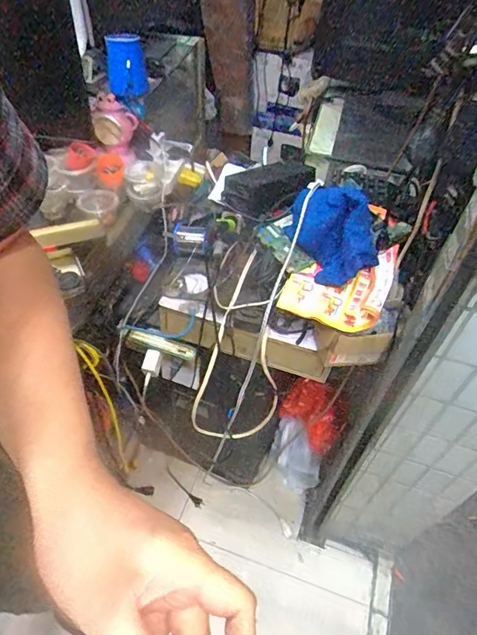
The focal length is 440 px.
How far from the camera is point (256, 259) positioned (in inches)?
31.23

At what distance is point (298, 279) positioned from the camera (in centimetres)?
72.7

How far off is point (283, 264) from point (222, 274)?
0.127 meters

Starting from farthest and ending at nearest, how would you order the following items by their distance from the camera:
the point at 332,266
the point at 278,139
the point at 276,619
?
the point at 278,139, the point at 276,619, the point at 332,266

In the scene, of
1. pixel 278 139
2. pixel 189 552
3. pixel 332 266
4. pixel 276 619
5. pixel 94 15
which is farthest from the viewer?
pixel 278 139

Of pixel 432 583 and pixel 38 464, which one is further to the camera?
pixel 432 583

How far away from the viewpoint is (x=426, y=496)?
951 mm

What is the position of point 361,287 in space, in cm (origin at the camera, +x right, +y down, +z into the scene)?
(20.0, -4.9, 71.0)

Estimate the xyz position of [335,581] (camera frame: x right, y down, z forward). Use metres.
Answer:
(0.274, 0.745, 1.232)

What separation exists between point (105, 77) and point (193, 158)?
306 mm

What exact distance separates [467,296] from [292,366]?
0.349 metres

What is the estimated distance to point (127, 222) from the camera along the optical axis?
0.937 meters

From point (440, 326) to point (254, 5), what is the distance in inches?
95.45

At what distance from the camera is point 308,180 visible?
2.749 feet

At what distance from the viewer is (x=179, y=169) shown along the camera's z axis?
100.2cm

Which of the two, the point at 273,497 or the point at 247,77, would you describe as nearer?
the point at 273,497

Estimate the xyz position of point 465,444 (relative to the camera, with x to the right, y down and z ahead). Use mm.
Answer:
(397, 222, 765)

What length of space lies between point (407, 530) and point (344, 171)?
2.939 feet

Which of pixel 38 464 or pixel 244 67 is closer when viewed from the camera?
pixel 38 464

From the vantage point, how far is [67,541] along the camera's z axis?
24.3cm

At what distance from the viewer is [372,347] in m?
0.720

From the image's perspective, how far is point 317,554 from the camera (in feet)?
4.195

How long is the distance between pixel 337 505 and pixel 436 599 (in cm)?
59.1
